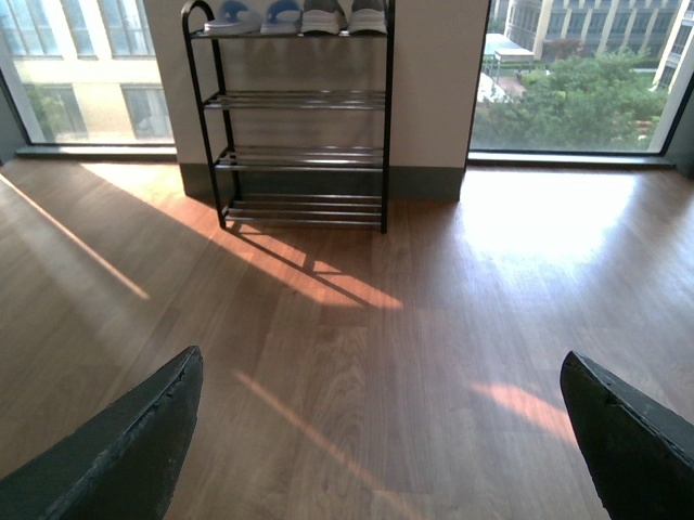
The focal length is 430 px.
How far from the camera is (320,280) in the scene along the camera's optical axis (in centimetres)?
104.8

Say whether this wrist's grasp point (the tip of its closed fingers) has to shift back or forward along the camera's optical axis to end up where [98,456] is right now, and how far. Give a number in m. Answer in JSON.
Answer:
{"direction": "back", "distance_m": 0.036}

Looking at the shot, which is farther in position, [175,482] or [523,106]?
[523,106]

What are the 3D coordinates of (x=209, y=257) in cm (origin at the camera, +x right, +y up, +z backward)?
(-36.2, 2.1, -113.7)

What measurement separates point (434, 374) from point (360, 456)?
0.21 m

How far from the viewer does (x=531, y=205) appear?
142.6 cm

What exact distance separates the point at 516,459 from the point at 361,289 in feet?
1.60

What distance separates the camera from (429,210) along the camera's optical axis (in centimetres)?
138.9

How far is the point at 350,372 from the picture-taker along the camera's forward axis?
31.25 inches

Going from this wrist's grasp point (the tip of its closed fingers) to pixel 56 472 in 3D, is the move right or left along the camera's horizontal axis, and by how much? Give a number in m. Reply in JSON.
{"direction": "left", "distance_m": 0.050}

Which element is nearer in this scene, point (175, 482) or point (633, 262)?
point (175, 482)

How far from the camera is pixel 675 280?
3.446 ft

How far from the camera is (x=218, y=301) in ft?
3.18

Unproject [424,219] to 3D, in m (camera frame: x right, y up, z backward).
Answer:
(0.238, 0.142, -1.334)

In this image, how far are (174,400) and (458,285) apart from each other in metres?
0.99

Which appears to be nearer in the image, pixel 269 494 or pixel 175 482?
pixel 175 482

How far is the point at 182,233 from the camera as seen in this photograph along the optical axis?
4.103ft

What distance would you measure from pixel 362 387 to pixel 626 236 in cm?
96.3

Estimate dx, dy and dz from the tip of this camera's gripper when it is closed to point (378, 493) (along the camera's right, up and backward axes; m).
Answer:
(0.037, -0.301, -0.507)

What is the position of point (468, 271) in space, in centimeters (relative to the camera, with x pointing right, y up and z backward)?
(30.5, -1.5, -108.3)

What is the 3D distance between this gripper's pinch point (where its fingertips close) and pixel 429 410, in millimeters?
673

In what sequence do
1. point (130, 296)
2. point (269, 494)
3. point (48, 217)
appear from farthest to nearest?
point (48, 217) → point (130, 296) → point (269, 494)

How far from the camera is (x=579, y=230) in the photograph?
127.5 centimetres

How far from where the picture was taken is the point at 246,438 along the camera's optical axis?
0.68 m

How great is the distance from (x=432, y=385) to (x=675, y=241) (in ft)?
3.10

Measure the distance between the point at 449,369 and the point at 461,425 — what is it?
0.12m

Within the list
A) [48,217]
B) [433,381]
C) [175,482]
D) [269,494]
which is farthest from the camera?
[48,217]
